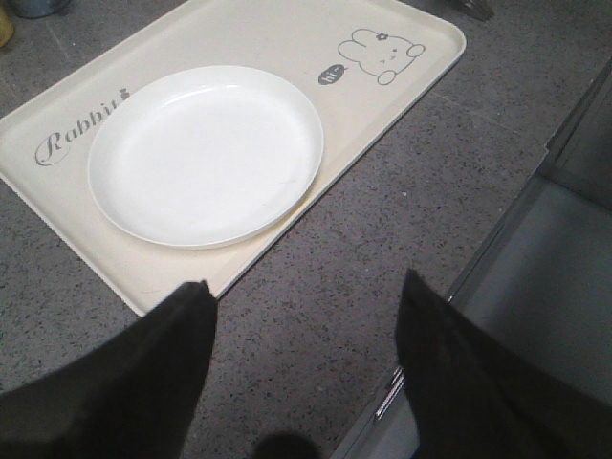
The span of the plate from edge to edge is 18.3 cm.
